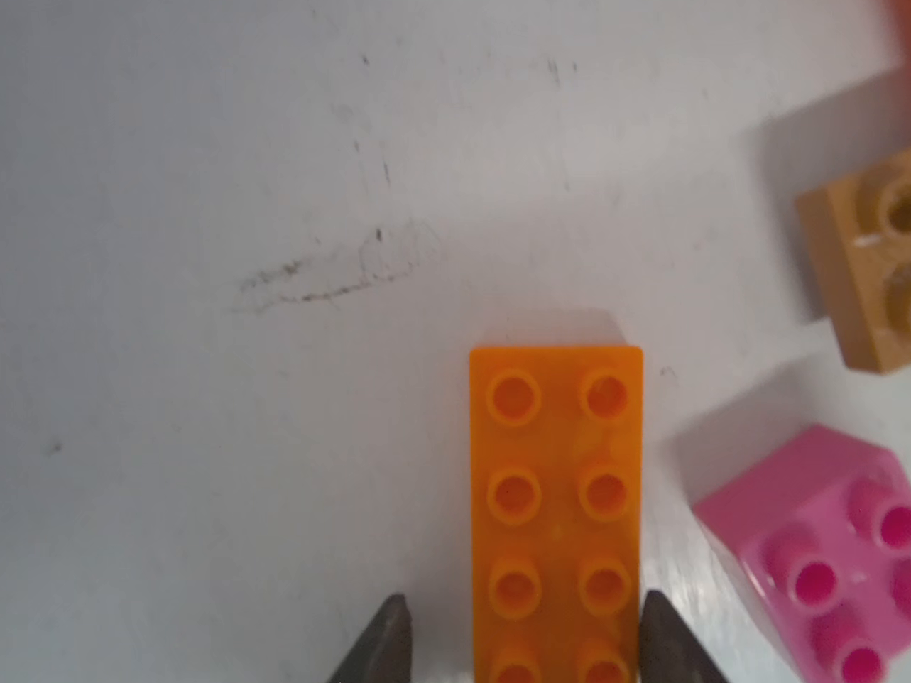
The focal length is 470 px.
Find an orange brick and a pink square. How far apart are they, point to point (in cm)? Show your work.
Orange brick: at (557, 400), depth ≈ 7.8 cm
Pink square: at (836, 560), depth ≈ 7.7 cm
Offset across the image ≈ 5.1 cm
Depth offset = 7.8 - 7.7 = 0.1 cm
Straight-line distance = √(offset across the image² + depth offset²) = √(5.1² + 0.1²) = 5.1 cm
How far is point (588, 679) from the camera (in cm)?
8.0
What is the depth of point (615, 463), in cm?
7.8
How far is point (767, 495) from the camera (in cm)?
8.6
